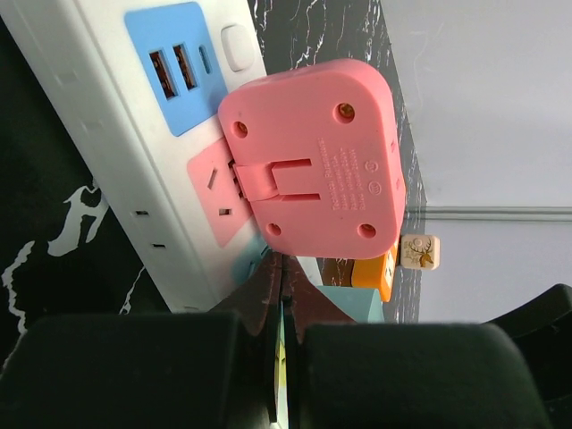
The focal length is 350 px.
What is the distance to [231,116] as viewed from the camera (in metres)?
0.11

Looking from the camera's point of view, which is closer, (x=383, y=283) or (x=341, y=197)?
(x=341, y=197)

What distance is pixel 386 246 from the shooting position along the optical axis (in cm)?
11.8

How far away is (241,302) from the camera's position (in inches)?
3.52

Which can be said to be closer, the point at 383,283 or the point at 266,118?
the point at 266,118

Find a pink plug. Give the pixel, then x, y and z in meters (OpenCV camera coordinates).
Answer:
[313, 161], at (0.008, -0.018, 0.111)

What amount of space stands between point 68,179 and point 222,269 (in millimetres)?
57

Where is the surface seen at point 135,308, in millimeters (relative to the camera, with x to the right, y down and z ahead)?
(-56, 34, 128)

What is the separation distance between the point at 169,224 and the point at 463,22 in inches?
19.90

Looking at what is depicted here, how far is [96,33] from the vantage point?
0.267ft

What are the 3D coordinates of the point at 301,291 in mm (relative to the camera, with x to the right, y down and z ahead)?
(4, 21, 98)

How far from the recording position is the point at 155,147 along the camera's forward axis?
97mm

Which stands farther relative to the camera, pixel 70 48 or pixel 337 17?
pixel 337 17

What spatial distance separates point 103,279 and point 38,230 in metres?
0.03

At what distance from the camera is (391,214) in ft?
0.36

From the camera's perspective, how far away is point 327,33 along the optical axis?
0.950 feet

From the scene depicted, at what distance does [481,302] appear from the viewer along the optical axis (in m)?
0.82

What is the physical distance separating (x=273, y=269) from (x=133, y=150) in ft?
0.19
